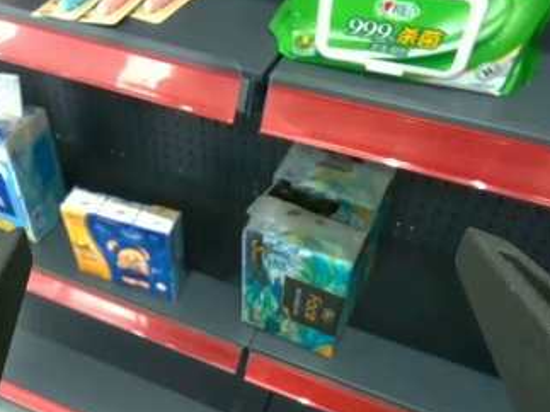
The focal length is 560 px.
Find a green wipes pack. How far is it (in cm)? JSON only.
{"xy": [431, 19], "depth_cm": 39.2}
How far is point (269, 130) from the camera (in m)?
0.455
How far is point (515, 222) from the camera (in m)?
0.741
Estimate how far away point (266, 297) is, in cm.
69.6
